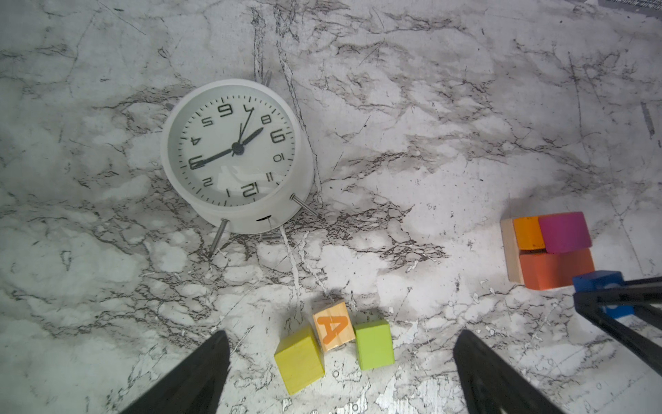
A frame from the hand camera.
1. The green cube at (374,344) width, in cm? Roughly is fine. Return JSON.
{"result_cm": 3}
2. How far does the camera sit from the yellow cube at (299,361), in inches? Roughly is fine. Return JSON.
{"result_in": 7}
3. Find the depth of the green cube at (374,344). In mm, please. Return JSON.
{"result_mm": 197}
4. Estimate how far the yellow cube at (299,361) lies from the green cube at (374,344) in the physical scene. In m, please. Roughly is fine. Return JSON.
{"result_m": 0.06}
